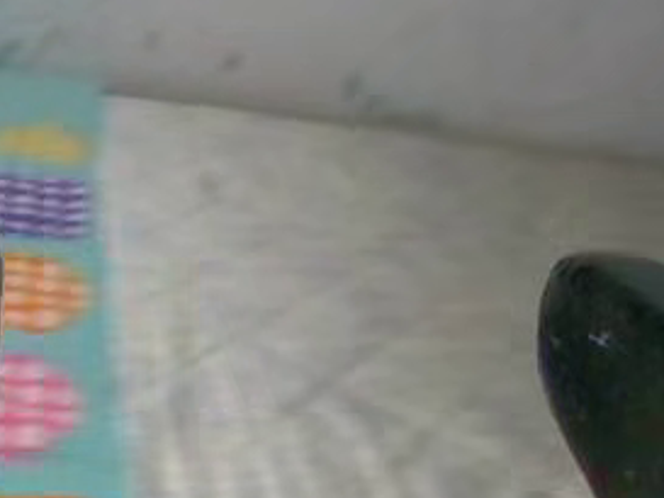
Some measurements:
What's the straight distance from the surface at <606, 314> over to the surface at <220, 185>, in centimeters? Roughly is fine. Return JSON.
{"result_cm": 102}

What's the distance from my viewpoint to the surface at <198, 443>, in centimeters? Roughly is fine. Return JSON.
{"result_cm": 70}

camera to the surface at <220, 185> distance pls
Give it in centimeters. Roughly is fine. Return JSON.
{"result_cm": 110}

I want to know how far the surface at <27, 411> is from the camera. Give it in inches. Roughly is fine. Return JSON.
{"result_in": 27}

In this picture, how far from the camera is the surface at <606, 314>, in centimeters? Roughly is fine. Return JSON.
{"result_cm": 9}

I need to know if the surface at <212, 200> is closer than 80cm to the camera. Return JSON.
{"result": false}

